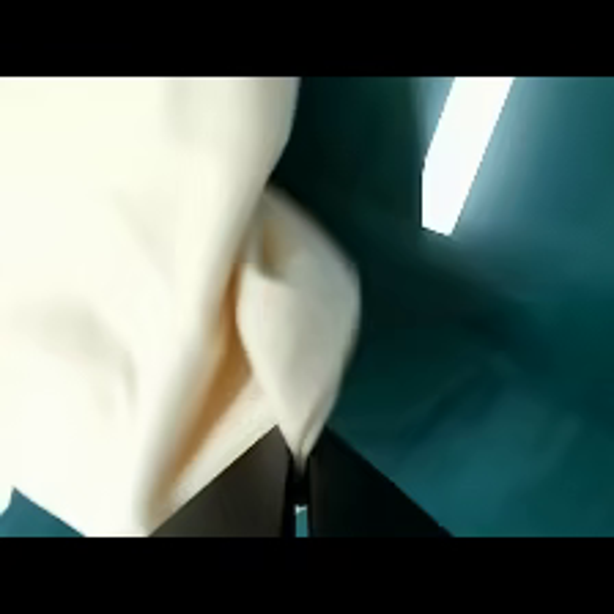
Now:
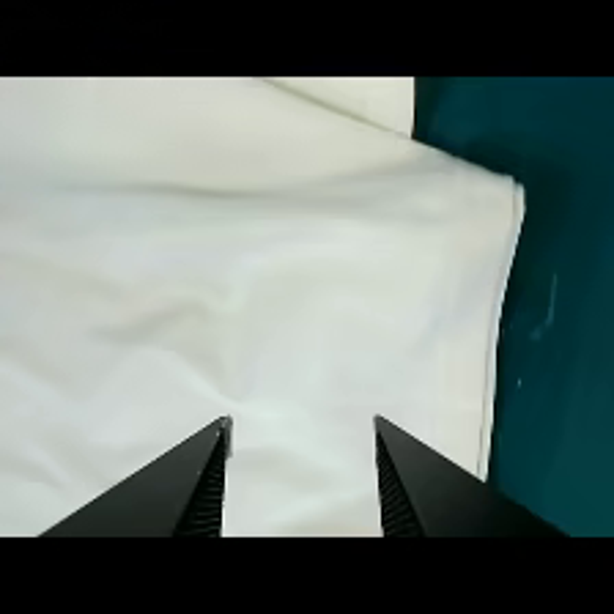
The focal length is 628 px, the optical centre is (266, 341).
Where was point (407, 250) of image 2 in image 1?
out of view
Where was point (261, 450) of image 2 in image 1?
out of view
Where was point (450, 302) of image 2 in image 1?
out of view
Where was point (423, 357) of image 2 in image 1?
out of view
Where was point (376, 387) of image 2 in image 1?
out of view
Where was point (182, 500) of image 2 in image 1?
on the gripper
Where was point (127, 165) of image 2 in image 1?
out of view
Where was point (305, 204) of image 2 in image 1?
out of view
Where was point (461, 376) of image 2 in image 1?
out of view
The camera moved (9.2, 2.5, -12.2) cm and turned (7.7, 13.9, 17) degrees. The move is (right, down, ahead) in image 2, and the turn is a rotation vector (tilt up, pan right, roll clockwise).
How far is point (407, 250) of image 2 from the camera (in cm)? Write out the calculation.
Same point in image 1: out of view, so can't triangulate
Depth ≈ 27.1 cm
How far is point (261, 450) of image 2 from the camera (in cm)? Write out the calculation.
Same point in image 1: out of view, so can't triangulate
Depth ≈ 31.8 cm
